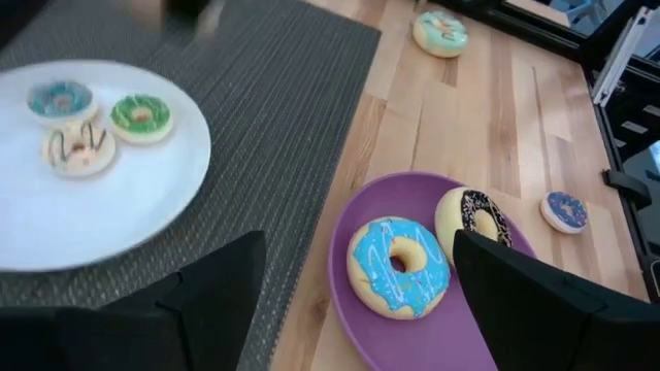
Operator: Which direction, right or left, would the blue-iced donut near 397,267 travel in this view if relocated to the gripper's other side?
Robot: Left
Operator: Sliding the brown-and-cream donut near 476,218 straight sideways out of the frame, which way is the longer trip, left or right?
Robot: Left
